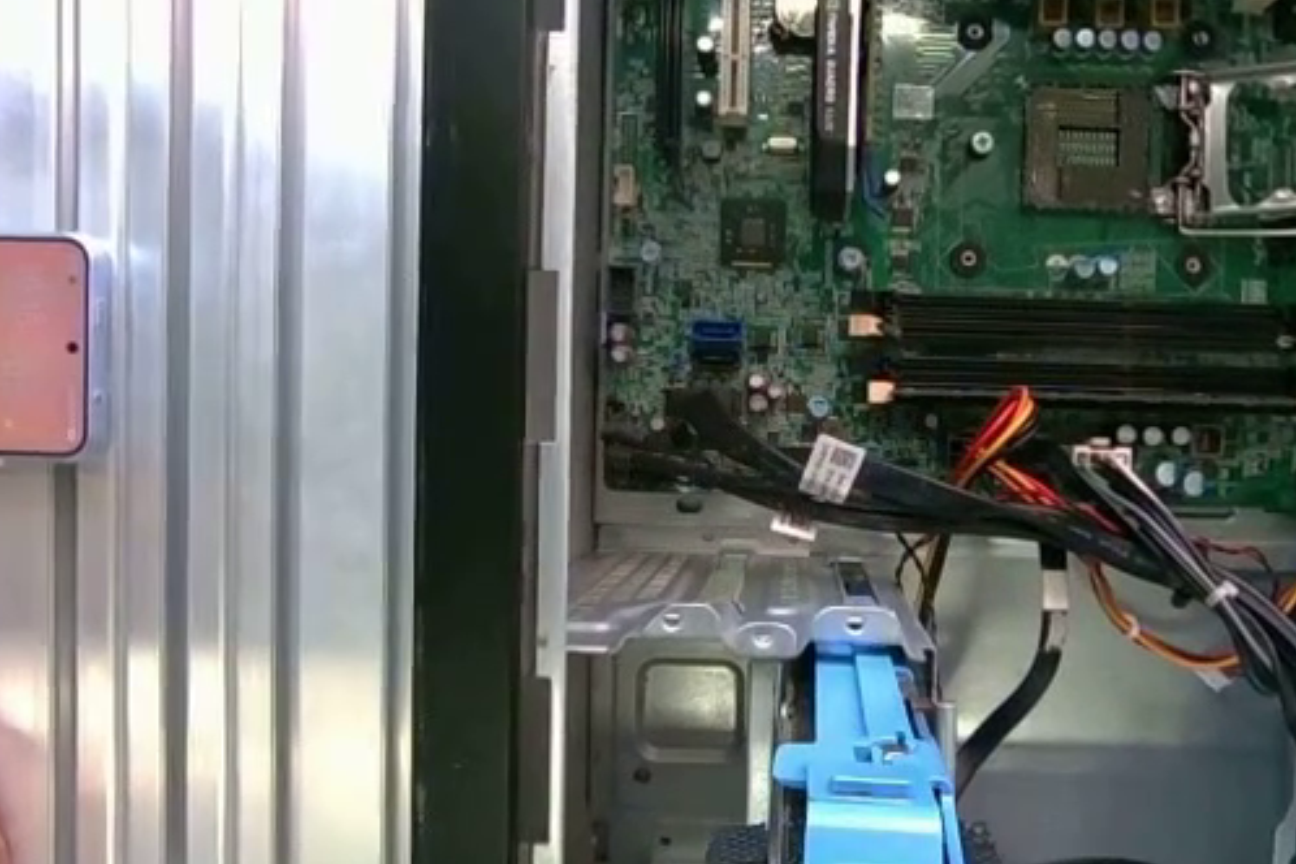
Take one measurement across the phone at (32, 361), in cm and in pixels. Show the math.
True span ≈ 7.6 cm
Endpoints: (32, 235), (32, 456)
Apparent span = 456 - 235 = 221 px
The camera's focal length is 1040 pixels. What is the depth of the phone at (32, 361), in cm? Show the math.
Depth = focal length · true span / apparent span = 1040 · 7.6 / 221 = 35.8 cm
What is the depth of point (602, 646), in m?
0.20
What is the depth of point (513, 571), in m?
0.19
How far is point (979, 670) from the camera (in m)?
0.36
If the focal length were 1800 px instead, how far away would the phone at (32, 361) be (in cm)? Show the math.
Depth = focal length · true span / apparent span = 1800 · 7.6 / 221 = 61.9 cm
